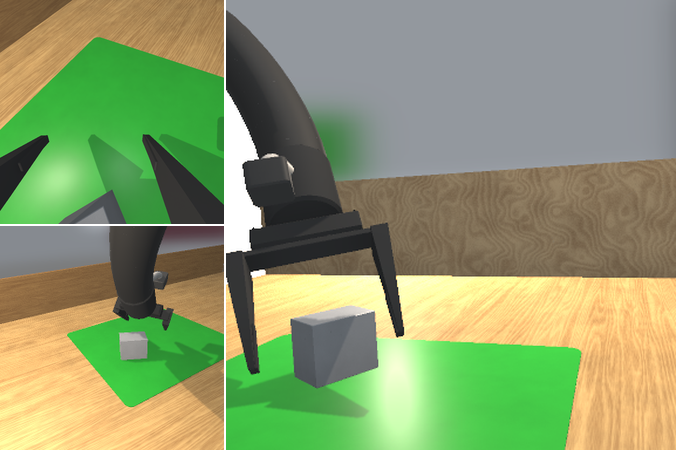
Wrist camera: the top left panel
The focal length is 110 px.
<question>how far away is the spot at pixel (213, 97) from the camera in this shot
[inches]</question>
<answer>6.7 in or so.</answer>
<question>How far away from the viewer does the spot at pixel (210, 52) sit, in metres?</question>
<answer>Somewhere near 0.207 m.</answer>
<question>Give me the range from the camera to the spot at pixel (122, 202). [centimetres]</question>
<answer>Maybe 13.4 cm.</answer>
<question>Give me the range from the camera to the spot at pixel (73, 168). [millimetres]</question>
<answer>The depth is 156 mm.</answer>
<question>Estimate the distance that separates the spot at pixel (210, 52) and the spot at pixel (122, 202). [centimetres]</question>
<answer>29.6 cm</answer>
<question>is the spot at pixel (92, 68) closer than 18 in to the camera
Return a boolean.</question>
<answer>true</answer>
